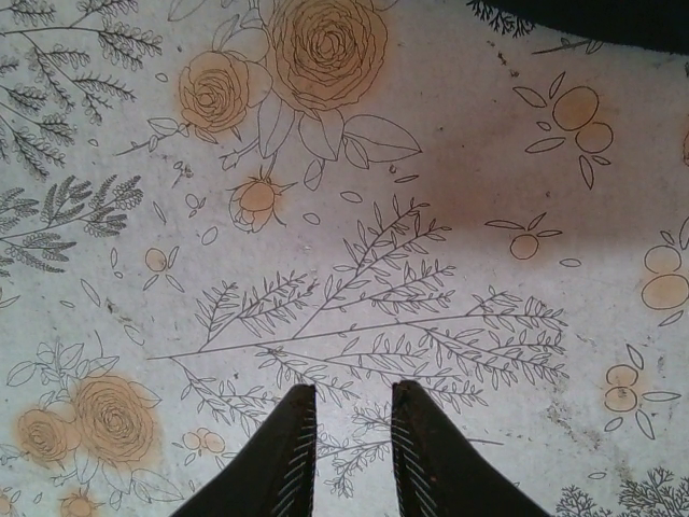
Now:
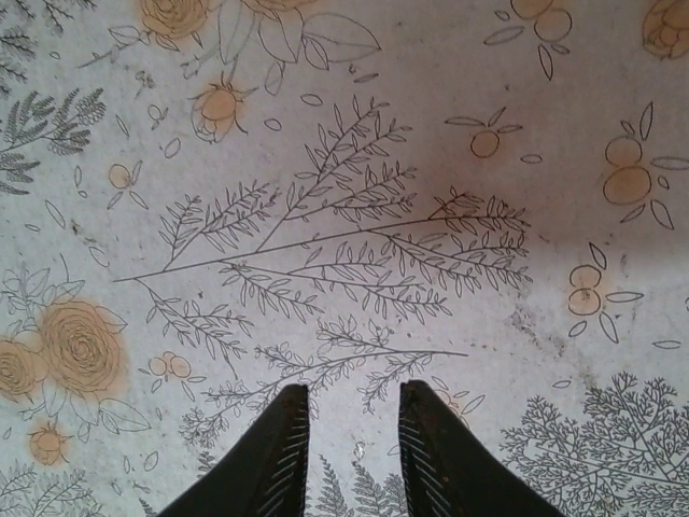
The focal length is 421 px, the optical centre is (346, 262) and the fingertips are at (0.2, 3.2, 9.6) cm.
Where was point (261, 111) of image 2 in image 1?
[299, 205]
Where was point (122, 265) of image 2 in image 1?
[157, 344]
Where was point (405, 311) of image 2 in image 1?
[441, 400]
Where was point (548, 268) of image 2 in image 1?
[585, 366]
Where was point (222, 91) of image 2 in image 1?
[260, 184]
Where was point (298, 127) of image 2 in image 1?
[337, 222]
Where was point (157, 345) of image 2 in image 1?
[191, 421]
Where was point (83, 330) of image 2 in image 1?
[117, 403]
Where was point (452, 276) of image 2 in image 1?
[489, 369]
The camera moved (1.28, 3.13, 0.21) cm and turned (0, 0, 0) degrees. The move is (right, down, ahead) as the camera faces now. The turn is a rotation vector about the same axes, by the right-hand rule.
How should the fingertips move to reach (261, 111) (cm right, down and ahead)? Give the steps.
Match in image 1: (299, 205)
Lens distortion: small
Without the rotation = (299, 205) rotated by (0, 0, 0) degrees = (299, 205)
Shift in y = 205 - 111 = 94 px
Pixels from centre = 205 - 262 = -57 px
Depth = (focal length * move down - pixels from centre * move ahead) / shift = (421 * 3.13 - (-57) * 0.21) / 94 = (1317.73 - (-11.97)) / 94 = 1329.7 / 94 = 14.1 cm
Right of the camera = (x - centre x) * depth / focal length = (261 - 346) * 14.1 / 421 = -2.8 cm
Down from the camera = (y - centre y) * depth / focal length = (111 - 262) * 14.1 / 421 = -5.1 cm
From the fingertips = (right, down, depth) - fingertips = (-2.8, -5.1, 14.1) - (0.2, 3.2, 9.6) = (-3.0, -8.3, 4.5) cm
Is that point where the fingertips would close? no
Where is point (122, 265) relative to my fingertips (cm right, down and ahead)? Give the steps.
Match in image 1: (157, 344)
Lens distortion: small
Without the rotation = (157, 344) rotated by (0, 0, 0) degrees = (157, 344)
Shift in y = 344 - 265 = 79 px
Pixels from centre = 344 - 262 = 82 px
Depth = (focal length * move down - pixels from centre * move ahead) / shift = (421 * 3.13 - 82 * 0.21) / 79 = (1317.73 - 17.22) / 79 = 1300.51 / 79 = 16.5 cm
Right of the camera = (x - centre x) * depth / focal length = (122 - 346) * 16.5 / 421 = -8.8 cm
Down from the camera = (y - centre y) * depth / focal length = (265 - 262) * 16.5 / 421 = 0.1 cm
From the fingertips = (right, down, depth) - fingertips = (-8.8, 0.1, 16.5) - (0.2, 3.2, 9.6) = (-9.0, -3.1, 6.9) cm
Is that point where the fingertips would close? no
